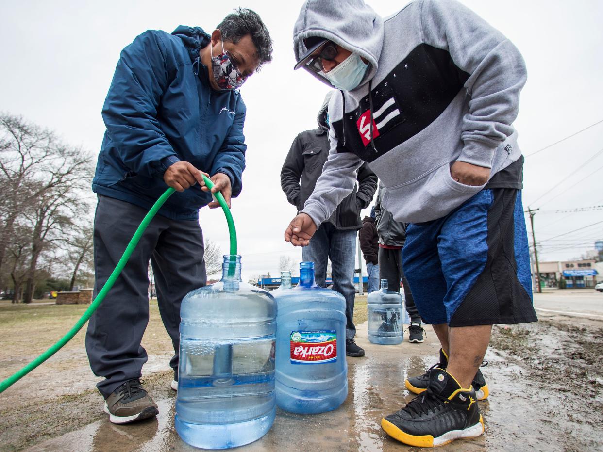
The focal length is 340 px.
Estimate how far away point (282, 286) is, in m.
2.109
